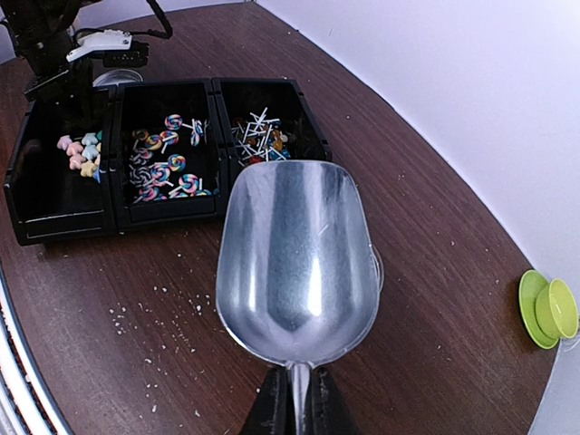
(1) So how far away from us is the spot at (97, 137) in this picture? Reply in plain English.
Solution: In camera coordinates, the spot at (97, 137) has a depth of 33.9 cm.
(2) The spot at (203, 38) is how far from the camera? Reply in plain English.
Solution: Measured from the camera, the spot at (203, 38) is 54.5 cm away.
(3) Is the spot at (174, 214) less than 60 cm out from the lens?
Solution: yep
